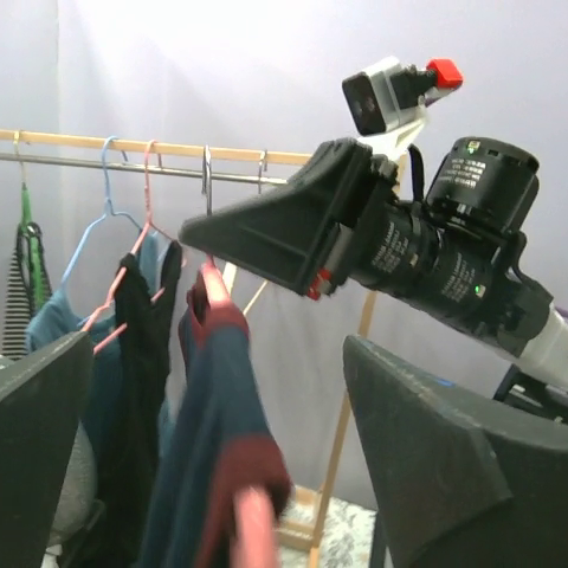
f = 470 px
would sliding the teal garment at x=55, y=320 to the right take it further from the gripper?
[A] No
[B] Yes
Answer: A
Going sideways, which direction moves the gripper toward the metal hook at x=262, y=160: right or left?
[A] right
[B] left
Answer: A
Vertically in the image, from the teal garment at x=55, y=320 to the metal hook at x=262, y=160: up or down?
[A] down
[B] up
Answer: B
